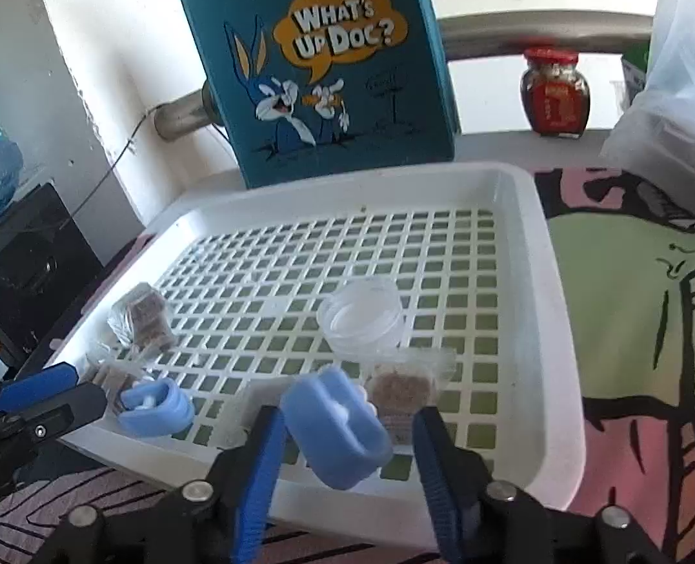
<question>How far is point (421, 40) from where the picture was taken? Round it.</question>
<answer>0.33 m</answer>
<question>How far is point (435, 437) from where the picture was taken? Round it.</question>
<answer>0.10 m</answer>
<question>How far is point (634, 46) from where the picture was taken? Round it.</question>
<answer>0.32 m</answer>
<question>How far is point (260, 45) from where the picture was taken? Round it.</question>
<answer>0.38 m</answer>
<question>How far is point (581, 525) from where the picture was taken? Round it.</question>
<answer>0.06 m</answer>
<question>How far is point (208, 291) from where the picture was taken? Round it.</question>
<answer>0.28 m</answer>
